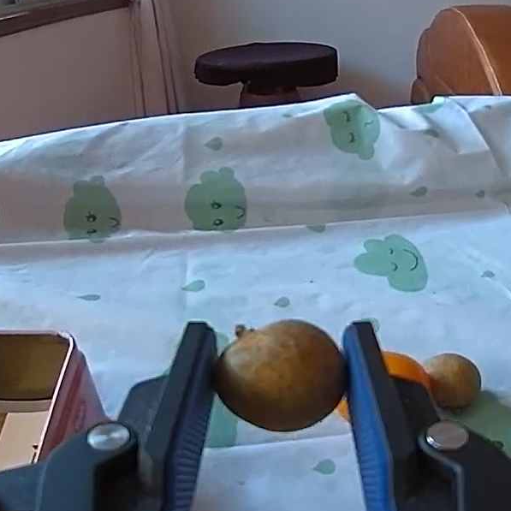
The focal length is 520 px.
[request] Starting at the brown round fruit at (x=281, y=375) in the picture, which direction, left or right, leads horizontally to the small tan fruit at (x=456, y=378)?
[reply] right
[request] If the small tan fruit at (x=456, y=378) is ranked as less distant from the camera than the brown round fruit at (x=281, y=375), is that ranking correct or wrong?
[reply] wrong
[request] A rangefinder aimed at the small tan fruit at (x=456, y=378) accidentally measured the brown round fruit at (x=281, y=375) instead. Is the resulting reading for the small tan fruit at (x=456, y=378) too low or too high?
[reply] too low
[request] Quick one: tapping the brown round fruit at (x=281, y=375) to move it farther from the small tan fruit at (x=456, y=378). right or left side, as seen in the image?
[reply] right
